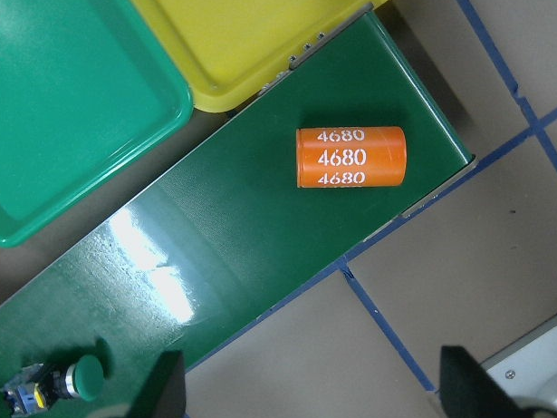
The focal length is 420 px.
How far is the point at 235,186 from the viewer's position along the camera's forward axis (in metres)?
0.355

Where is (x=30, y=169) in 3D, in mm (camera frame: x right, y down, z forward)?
(-246, -39, 416)

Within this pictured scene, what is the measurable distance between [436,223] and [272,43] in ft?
0.799

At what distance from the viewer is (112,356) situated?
0.384 metres

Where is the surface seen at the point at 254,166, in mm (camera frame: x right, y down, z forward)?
(-20, -36, 351)

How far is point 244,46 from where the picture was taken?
39.7 cm

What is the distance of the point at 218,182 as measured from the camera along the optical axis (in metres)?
0.354

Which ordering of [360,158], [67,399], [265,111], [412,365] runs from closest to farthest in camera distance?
[360,158] < [265,111] < [67,399] < [412,365]

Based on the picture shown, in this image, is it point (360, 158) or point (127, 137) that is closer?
point (360, 158)

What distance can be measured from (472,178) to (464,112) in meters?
0.066

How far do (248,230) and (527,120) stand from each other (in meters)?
0.297

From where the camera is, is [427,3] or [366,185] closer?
[366,185]

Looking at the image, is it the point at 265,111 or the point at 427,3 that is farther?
the point at 427,3

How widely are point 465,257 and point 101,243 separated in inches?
14.11

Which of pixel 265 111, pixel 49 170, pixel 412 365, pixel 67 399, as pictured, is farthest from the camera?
pixel 412 365

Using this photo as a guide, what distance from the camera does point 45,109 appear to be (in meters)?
0.403

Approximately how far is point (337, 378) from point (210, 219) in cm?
24.4

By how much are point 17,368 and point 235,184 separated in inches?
10.38

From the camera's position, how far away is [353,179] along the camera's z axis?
1.070 feet

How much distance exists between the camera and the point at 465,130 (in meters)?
0.416

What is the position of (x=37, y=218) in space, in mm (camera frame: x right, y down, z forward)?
(-232, 10, 405)

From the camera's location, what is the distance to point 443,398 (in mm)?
143

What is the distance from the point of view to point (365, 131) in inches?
12.78
